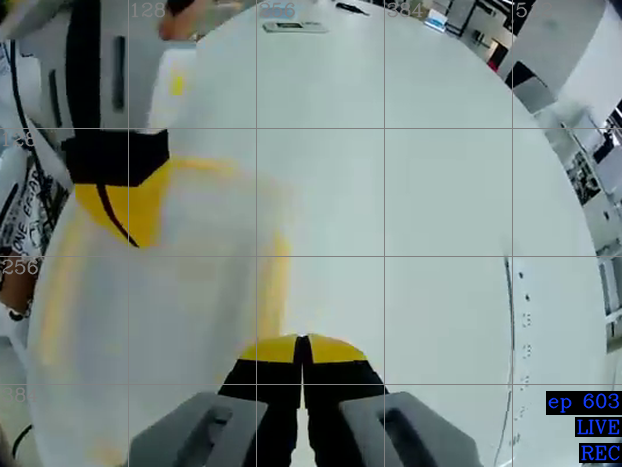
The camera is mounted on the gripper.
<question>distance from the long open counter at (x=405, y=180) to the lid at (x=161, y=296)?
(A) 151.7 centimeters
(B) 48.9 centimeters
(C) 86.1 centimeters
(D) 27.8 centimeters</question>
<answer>D</answer>
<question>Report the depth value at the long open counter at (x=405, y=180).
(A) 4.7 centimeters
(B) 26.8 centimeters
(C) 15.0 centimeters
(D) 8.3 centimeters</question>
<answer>B</answer>
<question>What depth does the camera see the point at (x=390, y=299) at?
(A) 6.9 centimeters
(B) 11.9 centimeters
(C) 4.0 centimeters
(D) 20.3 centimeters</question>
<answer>D</answer>
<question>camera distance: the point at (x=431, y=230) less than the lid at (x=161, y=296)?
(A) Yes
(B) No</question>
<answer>B</answer>
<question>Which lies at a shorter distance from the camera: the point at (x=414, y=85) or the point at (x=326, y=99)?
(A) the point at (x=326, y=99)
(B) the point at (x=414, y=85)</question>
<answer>A</answer>
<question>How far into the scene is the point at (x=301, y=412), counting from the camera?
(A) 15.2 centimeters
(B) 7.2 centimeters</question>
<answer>A</answer>
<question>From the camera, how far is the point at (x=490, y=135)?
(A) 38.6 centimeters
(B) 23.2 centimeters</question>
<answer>A</answer>
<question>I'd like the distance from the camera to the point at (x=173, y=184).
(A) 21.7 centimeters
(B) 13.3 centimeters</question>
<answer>A</answer>
